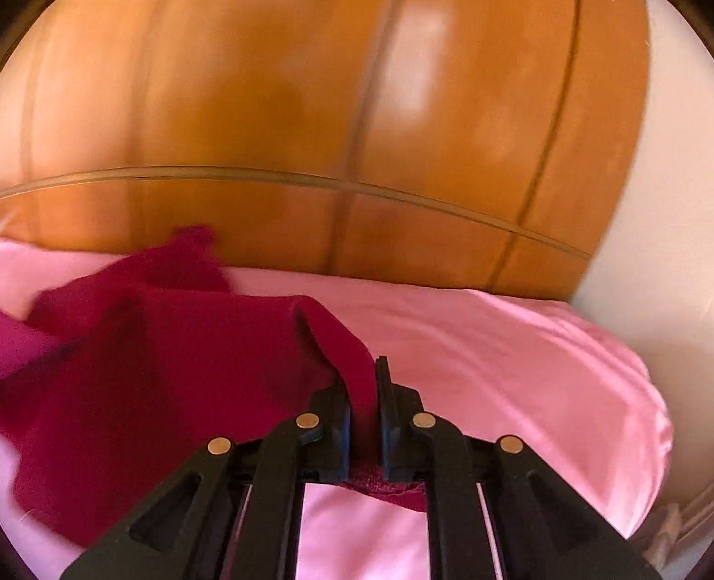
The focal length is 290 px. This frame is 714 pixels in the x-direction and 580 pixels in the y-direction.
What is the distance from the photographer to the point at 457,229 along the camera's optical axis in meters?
0.52

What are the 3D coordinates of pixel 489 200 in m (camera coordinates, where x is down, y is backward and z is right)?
(-0.173, -0.486, 0.253)

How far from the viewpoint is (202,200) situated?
1.385 feet

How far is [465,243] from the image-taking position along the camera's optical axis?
54.3cm

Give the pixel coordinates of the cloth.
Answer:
(153,357)

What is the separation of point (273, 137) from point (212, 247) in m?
0.22

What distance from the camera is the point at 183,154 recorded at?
0.36 meters

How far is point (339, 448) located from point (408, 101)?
45.0 cm

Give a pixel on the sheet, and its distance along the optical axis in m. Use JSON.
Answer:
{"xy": [500, 357], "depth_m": 0.383}

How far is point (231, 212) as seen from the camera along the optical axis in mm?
446

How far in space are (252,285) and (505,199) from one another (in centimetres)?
48.7

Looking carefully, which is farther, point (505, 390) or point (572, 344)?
point (572, 344)

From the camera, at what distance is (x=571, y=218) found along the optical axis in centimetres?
52.8

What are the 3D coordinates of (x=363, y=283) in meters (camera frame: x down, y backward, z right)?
(-0.012, -0.494, 0.011)

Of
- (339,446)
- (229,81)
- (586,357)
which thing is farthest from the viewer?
(586,357)

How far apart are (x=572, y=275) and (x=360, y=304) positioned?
2.096 ft

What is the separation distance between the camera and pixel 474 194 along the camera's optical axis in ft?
1.56

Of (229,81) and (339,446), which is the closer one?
(339,446)

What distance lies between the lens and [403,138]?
0.41 meters
